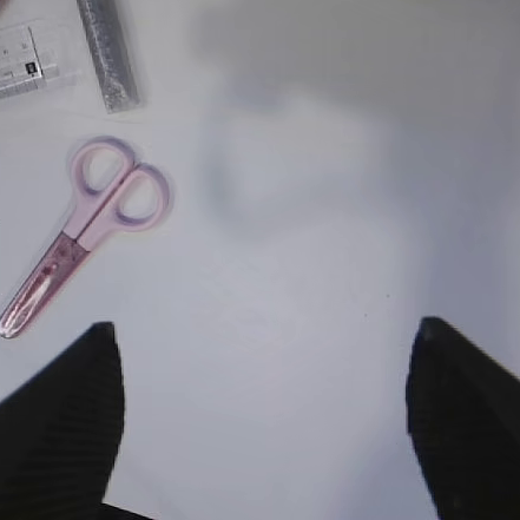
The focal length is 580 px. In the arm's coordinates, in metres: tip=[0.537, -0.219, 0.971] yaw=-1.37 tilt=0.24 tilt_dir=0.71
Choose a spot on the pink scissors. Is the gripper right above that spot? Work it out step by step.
Pink scissors: at (96, 218)
Spot straight below the gripper: (296, 189)
Offset right in the picture ≈ -0.102 m
Offset up in the picture ≈ -0.017 m
Picture right, in the arm's axes = (cos(yaw), sin(yaw)) = (cos(-1.37), sin(-1.37)) = (0.199, -0.980)
Picture up, in the arm's axes = (-sin(yaw), cos(yaw)) = (0.980, 0.199)
Move = offset right × picture right + offset up × picture up = -0.102 × (0.199, -0.980) + (-0.017) × (0.980, 0.199) = (-0.037, 0.097) m
Goal = tip + move = (0.537, -0.219) + (-0.037, 0.097) = (0.500, -0.122) m
Length of the move = √((-0.037)² + 0.097²) = 0.104 m
Lined up (within 0.02 m)? 0.104 ≥ 0.02, so no
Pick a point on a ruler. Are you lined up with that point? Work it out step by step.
Ruler: at (14, 60)
Spot straight below the gripper: (296, 189)
Offset right in the picture ≈ -0.137 m
Offset up in the picture ≈ 0.063 m
Picture right, in the arm's axes = (cos(yaw), sin(yaw)) = (cos(-1.37), sin(-1.37)) = (0.199, -0.980)
Picture up, in the arm's axes = (-sin(yaw), cos(yaw)) = (0.980, 0.199)
Move = offset right × picture right + offset up × picture up = -0.137 × (0.199, -0.980) + 0.063 × (0.980, 0.199) = (0.034, 0.147) m
Goal = tip + move = (0.537, -0.219) + (0.034, 0.147) = (0.571, -0.072) m
Length of the move = √(0.034² + 0.147²) = 0.151 m
Lined up (within 0.02 m)? 0.151 ≥ 0.02, so no
